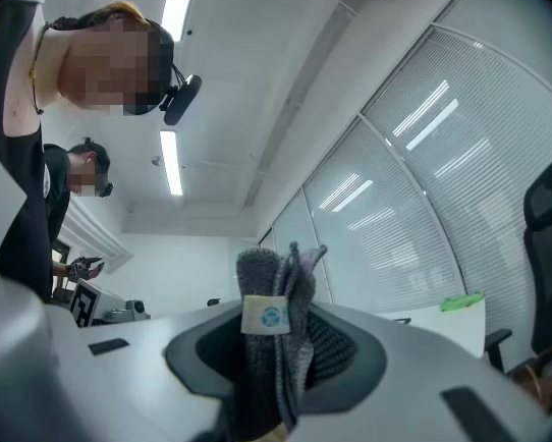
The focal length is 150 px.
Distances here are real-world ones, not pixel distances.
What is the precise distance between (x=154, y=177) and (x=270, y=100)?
227.6cm

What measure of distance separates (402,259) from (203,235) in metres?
3.002

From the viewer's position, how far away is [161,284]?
2.157 meters

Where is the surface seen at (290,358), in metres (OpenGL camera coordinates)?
(0.007, -0.069, -0.061)

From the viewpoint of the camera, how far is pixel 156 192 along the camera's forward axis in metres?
2.555

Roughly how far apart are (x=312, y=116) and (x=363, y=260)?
1664 mm

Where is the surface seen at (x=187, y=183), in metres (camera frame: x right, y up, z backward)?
(-1.650, 0.702, -2.633)

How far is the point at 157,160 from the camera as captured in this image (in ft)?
5.424

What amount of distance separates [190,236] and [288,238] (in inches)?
73.62

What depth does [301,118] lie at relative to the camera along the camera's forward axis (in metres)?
1.811

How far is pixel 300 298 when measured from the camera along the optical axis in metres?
0.080

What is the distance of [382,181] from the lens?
3.083ft

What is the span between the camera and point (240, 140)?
217.5cm

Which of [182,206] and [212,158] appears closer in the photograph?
[212,158]

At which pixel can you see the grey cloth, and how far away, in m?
[271,345], 0.064 m

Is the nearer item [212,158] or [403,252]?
[403,252]

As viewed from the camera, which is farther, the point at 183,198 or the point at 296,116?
the point at 183,198

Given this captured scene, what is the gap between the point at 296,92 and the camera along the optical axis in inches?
66.28
